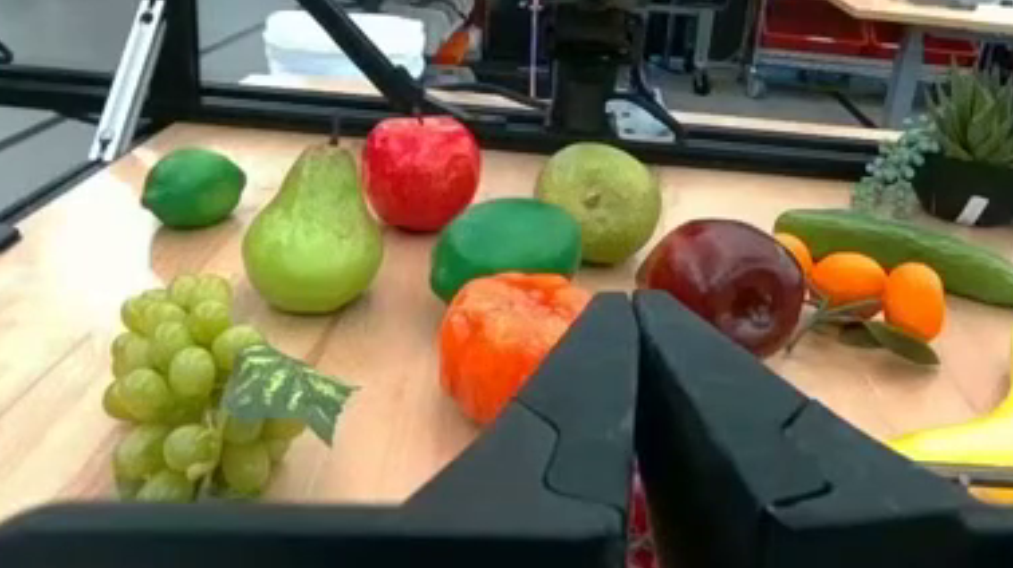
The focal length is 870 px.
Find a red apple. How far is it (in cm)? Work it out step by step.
Location: (422, 148)
Edge pixels: (420, 119), (420, 231)
Apparent size = 231 − 119 = 112 px
True size ≈ 7.3 cm
Depth = focal length × true size ÷ apparent size = 870 × 7.3 ÷ 112 = 56.7 cm
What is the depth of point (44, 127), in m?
2.889
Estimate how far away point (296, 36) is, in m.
2.371
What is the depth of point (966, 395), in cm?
44.2
